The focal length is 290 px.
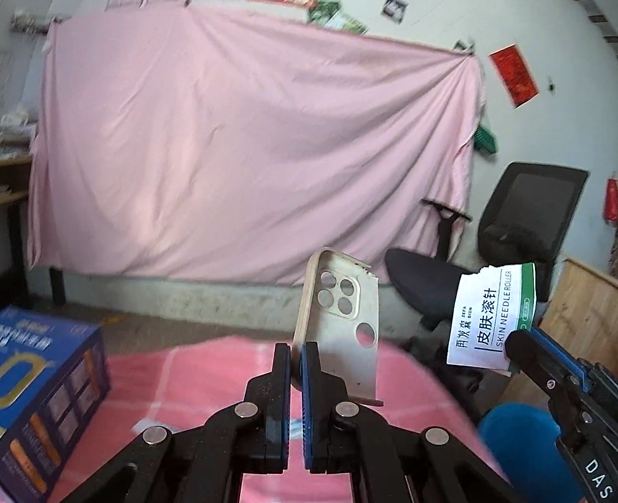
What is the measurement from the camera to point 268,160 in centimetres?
103.3

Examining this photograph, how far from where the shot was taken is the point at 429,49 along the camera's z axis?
97.9cm

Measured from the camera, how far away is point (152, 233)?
99.9 cm

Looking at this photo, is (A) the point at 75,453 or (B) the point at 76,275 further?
(B) the point at 76,275

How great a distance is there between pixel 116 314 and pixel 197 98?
0.98 m

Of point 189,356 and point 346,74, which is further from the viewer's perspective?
point 346,74

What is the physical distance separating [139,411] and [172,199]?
3.044 ft

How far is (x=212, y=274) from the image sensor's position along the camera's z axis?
1.11 m

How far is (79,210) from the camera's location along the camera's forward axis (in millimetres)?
880

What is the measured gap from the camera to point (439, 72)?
3.322 feet

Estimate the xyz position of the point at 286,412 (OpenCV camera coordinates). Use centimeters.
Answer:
(-0.6, 4.8, 7.8)

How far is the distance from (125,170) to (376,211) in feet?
3.23

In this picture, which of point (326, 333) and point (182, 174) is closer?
point (326, 333)

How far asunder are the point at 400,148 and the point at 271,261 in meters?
0.68

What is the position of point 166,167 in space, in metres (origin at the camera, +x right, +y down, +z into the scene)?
(-0.515, -0.318, 0.952)

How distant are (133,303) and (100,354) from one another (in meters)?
1.09

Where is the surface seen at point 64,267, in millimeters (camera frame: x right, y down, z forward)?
(-1028, 44, 914)

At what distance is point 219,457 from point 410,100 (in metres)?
1.27

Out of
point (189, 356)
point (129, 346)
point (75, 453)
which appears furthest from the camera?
point (129, 346)

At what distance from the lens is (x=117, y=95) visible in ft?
2.67

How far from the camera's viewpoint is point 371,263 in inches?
46.83

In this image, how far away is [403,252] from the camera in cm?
97.5

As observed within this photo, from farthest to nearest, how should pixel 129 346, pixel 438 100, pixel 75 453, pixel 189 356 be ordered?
pixel 438 100 → pixel 129 346 → pixel 189 356 → pixel 75 453
